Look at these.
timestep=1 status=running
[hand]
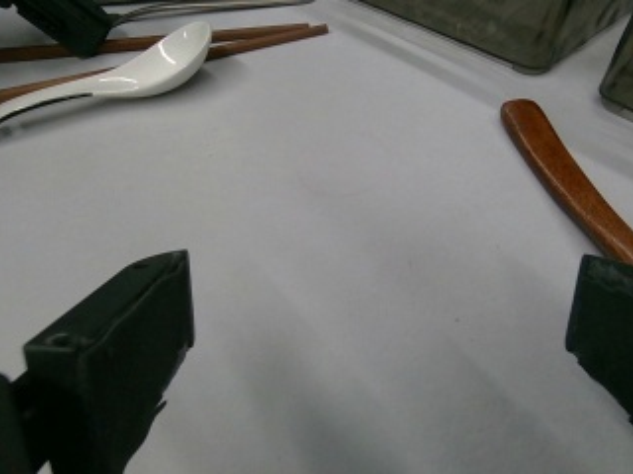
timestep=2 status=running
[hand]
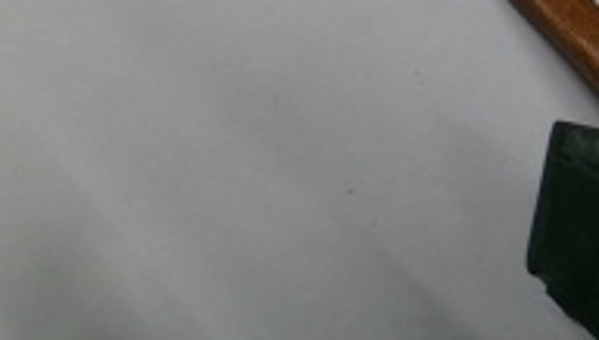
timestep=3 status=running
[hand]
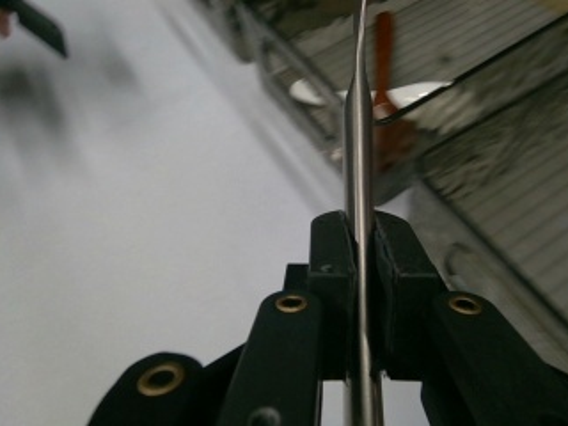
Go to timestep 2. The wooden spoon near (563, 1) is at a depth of 0.153 m.
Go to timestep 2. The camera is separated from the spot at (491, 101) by 0.146 m.
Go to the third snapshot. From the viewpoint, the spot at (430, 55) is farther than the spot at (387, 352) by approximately 0.218 m.
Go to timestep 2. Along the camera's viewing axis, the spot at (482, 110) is 0.144 m out.
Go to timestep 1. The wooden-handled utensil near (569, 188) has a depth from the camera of 0.148 m.
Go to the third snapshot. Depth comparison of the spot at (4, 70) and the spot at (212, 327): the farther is the spot at (4, 70).
